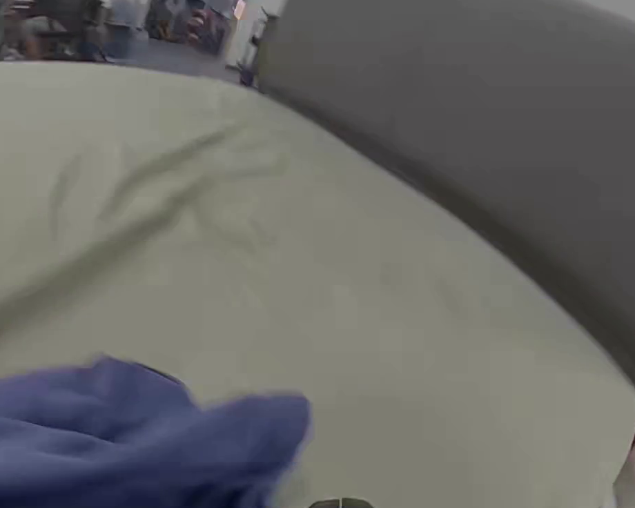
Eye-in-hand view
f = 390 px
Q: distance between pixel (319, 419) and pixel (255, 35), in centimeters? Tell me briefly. Measured point to point, pixel (319, 419) and pixel (255, 35) are 639.4 cm apart.
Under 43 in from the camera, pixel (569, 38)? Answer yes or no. yes
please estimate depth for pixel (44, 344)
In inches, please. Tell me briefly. Looking through the camera, pixel (44, 344) is about 7.4 in away.
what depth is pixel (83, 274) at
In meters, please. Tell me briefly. The camera is separated from pixel (83, 274) by 0.247 m.
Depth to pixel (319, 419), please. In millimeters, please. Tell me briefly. From where the picture was taken, pixel (319, 419) is about 216 mm away.
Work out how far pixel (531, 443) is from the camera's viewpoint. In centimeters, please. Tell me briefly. The z-distance from the camera to pixel (531, 443) is 26.1 cm.
